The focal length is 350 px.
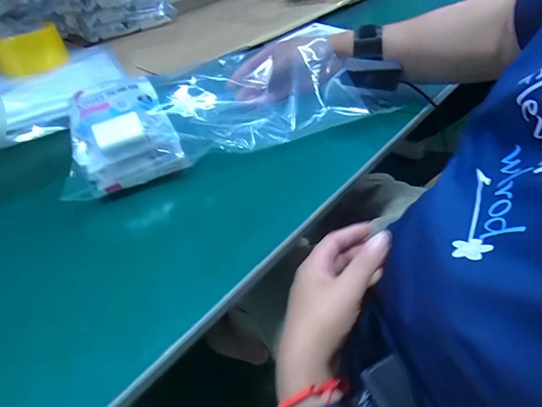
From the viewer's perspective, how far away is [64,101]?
0.48 metres

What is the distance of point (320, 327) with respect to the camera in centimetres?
23.9

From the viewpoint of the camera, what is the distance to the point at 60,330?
0.42 m

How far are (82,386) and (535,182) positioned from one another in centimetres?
51.8

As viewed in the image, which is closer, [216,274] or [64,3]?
[216,274]

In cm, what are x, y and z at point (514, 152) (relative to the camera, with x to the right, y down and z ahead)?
(15.8, -3.3, 22.4)

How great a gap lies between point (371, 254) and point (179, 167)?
220mm

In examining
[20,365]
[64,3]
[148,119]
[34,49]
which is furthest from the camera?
[64,3]

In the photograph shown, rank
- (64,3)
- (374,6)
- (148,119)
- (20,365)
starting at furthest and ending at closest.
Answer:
1. (374,6)
2. (64,3)
3. (20,365)
4. (148,119)

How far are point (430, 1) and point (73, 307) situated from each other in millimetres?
1001

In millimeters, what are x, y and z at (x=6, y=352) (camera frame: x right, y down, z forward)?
(-308, 172, 401)

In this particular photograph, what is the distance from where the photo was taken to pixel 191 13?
83.6 cm

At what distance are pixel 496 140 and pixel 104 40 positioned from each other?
2.613 feet

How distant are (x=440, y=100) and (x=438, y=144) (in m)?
0.33

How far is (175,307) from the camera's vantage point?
1.532 feet

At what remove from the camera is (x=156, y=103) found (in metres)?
0.39

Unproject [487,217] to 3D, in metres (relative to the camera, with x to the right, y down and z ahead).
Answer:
(0.126, 0.008, 0.201)

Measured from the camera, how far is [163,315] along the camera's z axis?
0.46m

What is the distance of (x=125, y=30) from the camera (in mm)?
765

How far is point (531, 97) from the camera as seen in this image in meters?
0.21

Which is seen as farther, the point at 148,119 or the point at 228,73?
the point at 228,73

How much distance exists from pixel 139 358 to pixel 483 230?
1.451 ft

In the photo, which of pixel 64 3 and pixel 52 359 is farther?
pixel 64 3
